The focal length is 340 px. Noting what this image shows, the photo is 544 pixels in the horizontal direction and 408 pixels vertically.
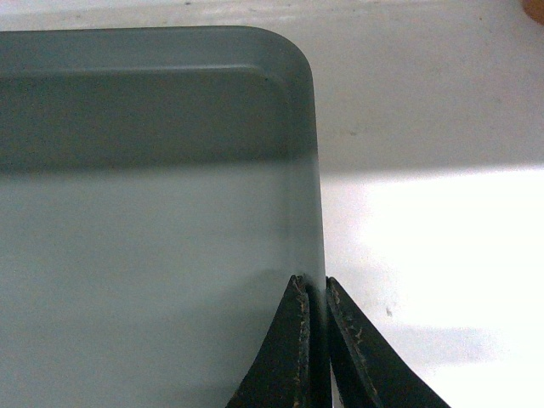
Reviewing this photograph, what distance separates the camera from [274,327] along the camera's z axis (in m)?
0.08

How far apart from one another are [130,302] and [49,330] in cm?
2.5

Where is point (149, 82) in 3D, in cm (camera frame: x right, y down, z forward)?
(-6.0, -6.0, 15.7)

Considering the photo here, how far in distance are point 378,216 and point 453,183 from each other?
5.6 cm

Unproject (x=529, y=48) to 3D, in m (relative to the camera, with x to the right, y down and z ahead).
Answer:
(0.209, -0.136, 0.283)

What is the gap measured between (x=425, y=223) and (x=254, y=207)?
129 millimetres

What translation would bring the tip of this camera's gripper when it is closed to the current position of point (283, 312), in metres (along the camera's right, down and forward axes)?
(-0.008, 0.001, -0.020)

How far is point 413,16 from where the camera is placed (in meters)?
0.31

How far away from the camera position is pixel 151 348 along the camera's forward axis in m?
0.10

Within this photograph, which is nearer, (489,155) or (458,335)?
(458,335)

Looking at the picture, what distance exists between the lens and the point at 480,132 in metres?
0.24

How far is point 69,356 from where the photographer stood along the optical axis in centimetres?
9.8

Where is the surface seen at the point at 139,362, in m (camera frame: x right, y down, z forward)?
(-0.040, 0.043, 0.097)

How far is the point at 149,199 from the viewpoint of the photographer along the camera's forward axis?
12.3cm

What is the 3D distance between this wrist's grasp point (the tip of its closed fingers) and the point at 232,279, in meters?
0.03

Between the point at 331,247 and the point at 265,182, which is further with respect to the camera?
the point at 331,247

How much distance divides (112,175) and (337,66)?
21.9 centimetres

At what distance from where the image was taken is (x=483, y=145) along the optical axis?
0.23 meters

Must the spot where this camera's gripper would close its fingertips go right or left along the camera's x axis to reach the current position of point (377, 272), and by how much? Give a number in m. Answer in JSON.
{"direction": "right", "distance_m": 0.047}

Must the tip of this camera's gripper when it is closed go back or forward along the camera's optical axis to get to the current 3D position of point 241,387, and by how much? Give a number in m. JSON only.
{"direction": "back", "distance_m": 0.039}

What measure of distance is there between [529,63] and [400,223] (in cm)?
19.3

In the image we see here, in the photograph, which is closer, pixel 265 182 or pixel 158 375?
pixel 158 375

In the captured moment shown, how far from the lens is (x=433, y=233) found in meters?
0.20

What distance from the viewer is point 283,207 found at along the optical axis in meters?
0.12

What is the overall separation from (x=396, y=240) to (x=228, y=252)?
12.3 centimetres

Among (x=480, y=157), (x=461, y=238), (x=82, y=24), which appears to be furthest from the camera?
(x=82, y=24)

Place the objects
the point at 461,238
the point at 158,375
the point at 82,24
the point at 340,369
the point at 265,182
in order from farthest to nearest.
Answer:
1. the point at 82,24
2. the point at 461,238
3. the point at 265,182
4. the point at 158,375
5. the point at 340,369
